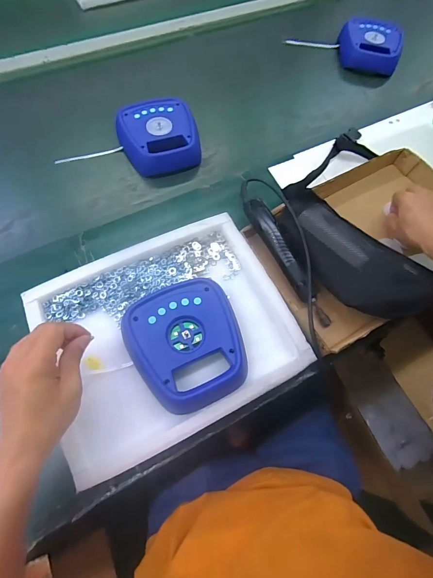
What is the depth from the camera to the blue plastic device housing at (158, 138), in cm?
65.6
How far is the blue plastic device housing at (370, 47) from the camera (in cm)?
81.8
